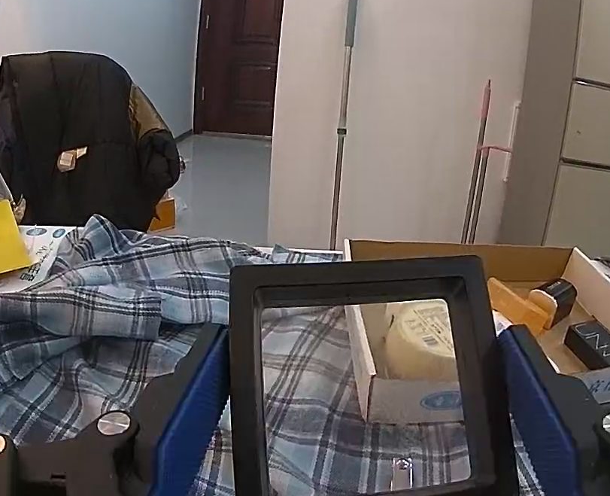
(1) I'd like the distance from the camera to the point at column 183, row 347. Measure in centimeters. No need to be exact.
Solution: ~32 cm.
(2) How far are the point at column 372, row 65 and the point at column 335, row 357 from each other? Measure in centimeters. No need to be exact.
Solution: ~165 cm.
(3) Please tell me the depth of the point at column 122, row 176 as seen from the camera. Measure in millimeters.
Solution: ~1366 mm.
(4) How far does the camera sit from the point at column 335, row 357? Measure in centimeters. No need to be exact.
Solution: ~13 cm.
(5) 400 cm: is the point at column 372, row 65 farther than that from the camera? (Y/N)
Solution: N.
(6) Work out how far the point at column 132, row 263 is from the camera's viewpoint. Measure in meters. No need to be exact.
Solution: ~0.38 m.
